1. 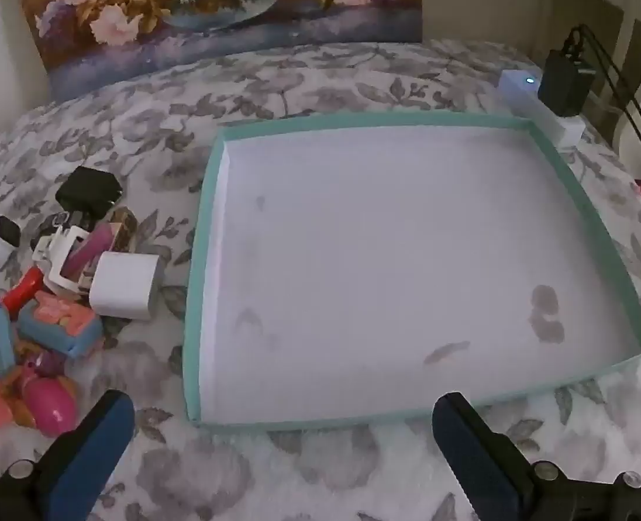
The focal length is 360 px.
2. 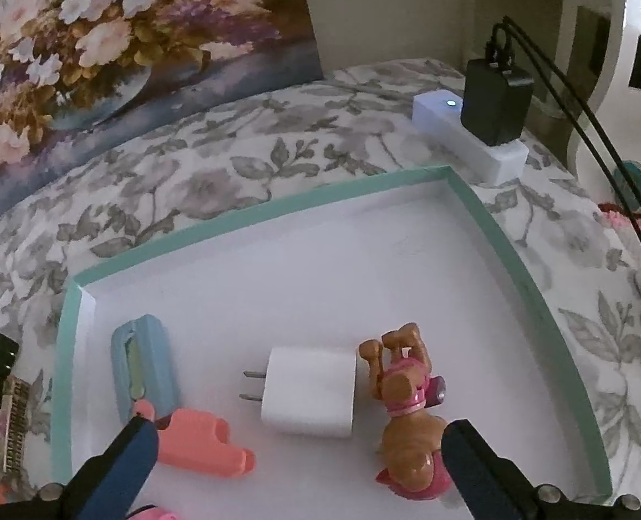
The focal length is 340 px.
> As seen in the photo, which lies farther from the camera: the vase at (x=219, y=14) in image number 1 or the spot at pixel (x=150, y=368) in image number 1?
the vase at (x=219, y=14) in image number 1
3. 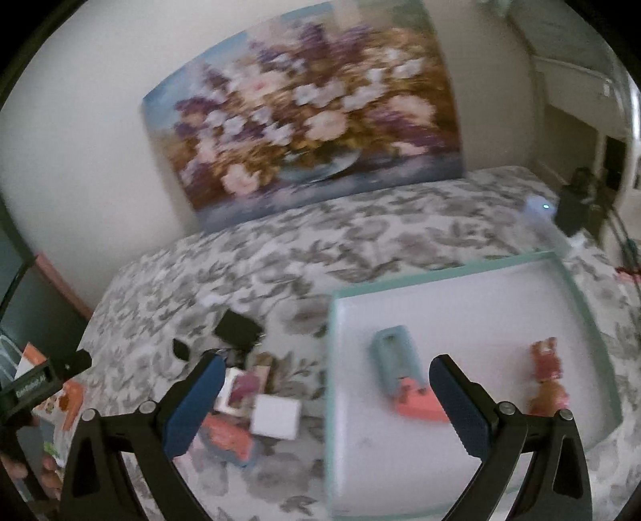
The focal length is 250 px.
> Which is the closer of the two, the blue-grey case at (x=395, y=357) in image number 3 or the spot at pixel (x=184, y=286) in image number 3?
the blue-grey case at (x=395, y=357) in image number 3
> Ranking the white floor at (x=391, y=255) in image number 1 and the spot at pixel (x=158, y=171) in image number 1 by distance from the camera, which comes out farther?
the spot at pixel (x=158, y=171) in image number 1
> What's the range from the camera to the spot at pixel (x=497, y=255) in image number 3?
26.3 centimetres
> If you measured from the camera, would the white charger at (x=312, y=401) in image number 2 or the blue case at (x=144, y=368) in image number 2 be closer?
the white charger
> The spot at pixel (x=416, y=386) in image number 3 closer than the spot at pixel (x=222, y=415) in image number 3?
yes
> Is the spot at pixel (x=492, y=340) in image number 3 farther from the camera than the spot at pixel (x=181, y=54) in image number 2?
no
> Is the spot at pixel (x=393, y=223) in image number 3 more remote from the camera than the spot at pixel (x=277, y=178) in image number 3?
no
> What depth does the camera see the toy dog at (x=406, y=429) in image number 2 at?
12.1 centimetres
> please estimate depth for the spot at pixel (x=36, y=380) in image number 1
15.7 centimetres
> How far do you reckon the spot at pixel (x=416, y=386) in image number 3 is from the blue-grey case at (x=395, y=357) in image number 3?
3.5 centimetres
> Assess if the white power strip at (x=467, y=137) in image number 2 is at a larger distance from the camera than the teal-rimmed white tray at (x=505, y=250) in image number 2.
yes
